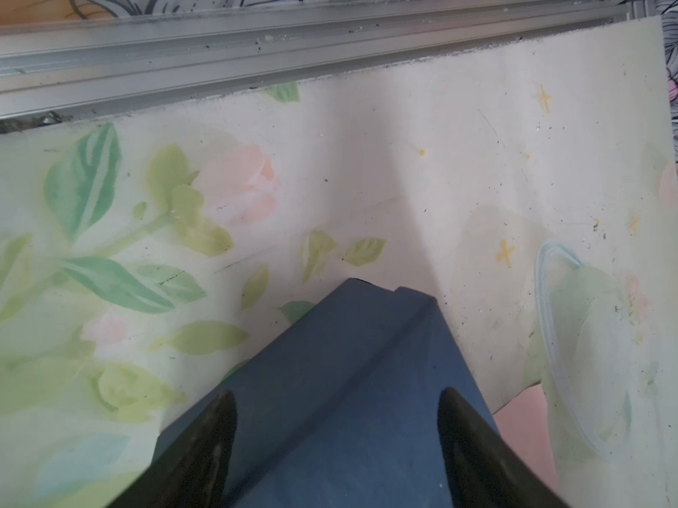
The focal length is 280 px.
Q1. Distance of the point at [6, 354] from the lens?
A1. 121 millimetres

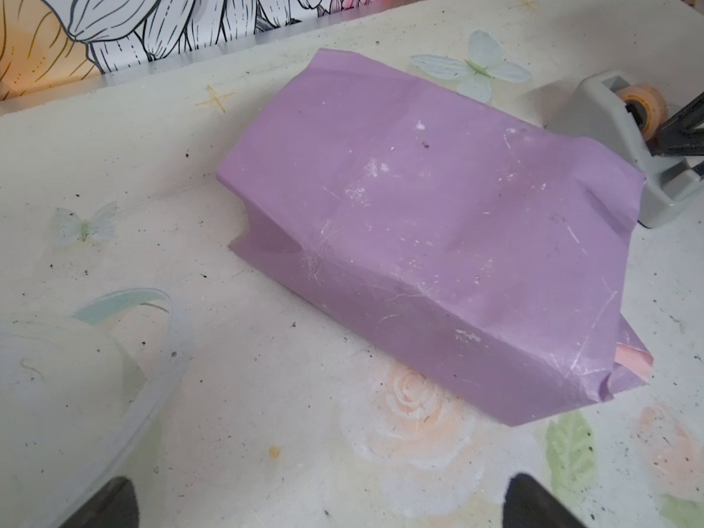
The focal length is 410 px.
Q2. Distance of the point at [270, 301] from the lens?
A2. 260 millimetres

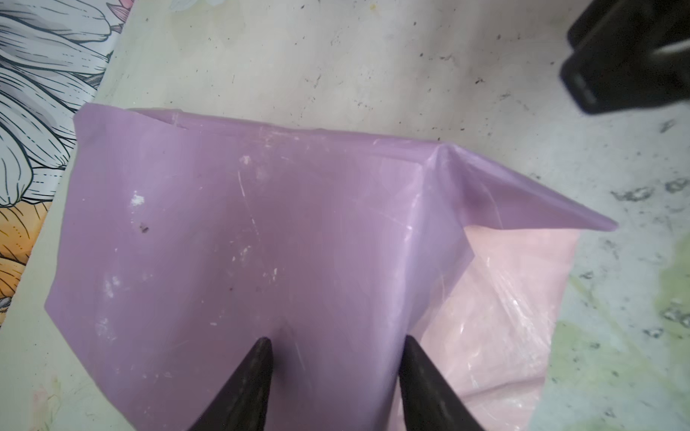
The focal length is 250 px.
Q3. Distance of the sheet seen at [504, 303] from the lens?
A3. 133 millimetres

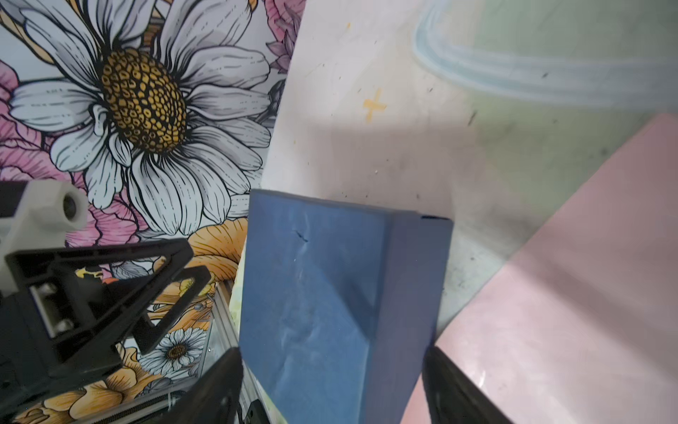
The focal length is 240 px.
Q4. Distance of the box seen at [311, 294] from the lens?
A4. 122 millimetres

